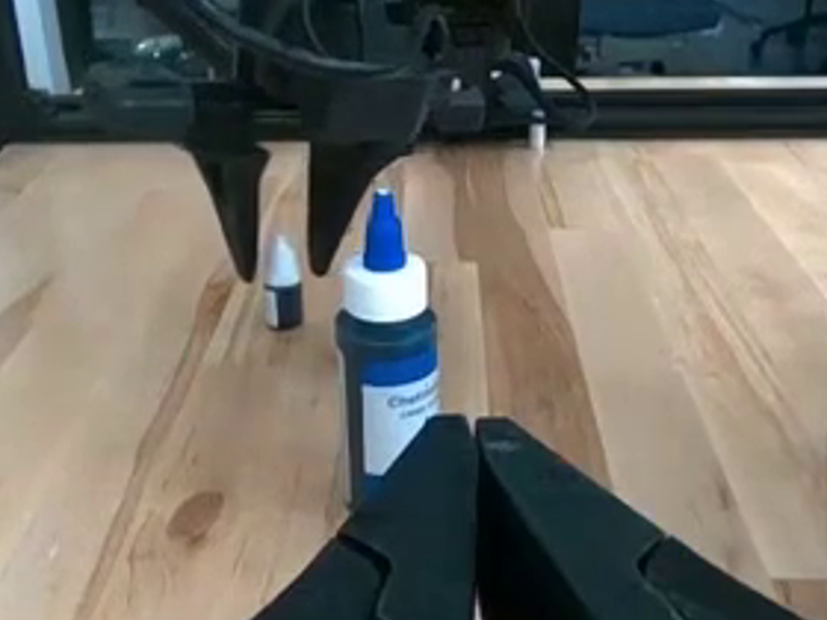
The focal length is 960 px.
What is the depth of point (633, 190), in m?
0.634
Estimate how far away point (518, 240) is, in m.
0.569
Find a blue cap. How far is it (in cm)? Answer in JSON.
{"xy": [382, 225], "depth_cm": 30.6}
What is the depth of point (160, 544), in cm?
33.8
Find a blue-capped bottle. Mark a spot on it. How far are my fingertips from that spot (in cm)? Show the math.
Where the fingertips would meet: pixel (477, 452), depth ≈ 10.9 cm
Blue-capped bottle: pixel (388, 320), depth ≈ 30.8 cm
Forward = object depth - fingertip depth = 30.8 - 10.9 = 19.9 cm
Right of the fingertips ≈ -0.9 cm
Down from the fingertips ≈ -0.9 cm
Distance = √(forward² + right² + down²) = √(19.9² + (-0.9)² + (-0.9)²) = 19.9 cm
